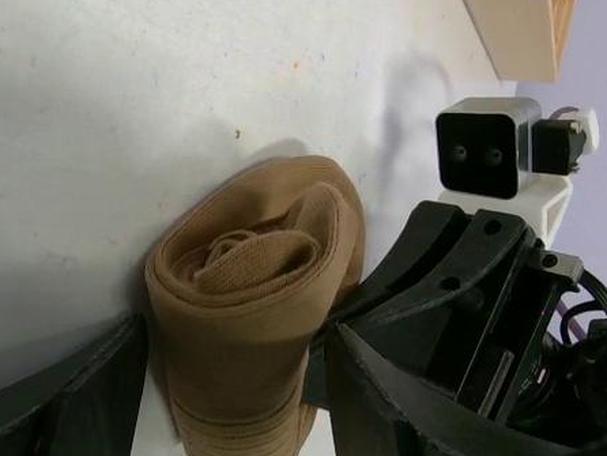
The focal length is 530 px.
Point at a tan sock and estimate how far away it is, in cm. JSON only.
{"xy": [247, 278], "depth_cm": 13.7}
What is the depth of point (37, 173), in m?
0.115
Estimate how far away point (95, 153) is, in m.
0.127
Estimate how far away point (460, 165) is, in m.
0.261
